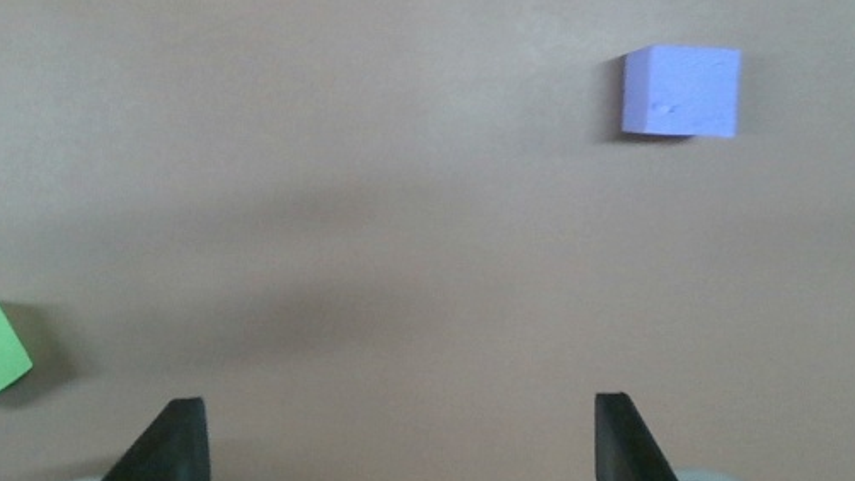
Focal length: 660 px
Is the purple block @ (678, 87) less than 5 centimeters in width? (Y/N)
N

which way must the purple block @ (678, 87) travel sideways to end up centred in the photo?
left

